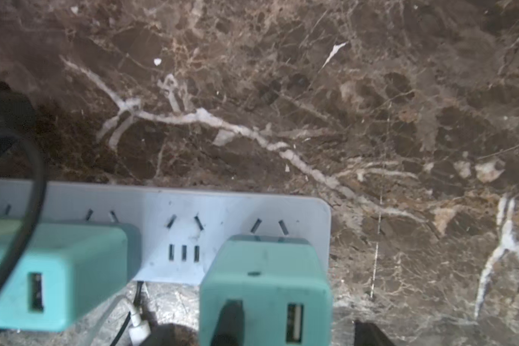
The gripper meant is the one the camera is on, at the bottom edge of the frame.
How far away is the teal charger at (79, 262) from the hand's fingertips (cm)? Around 7 centimetres
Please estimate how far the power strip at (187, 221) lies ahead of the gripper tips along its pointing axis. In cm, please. Around 4 centimetres
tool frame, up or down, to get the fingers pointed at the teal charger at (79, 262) Up
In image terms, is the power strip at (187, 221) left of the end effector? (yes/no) Yes
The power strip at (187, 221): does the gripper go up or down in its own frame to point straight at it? Up
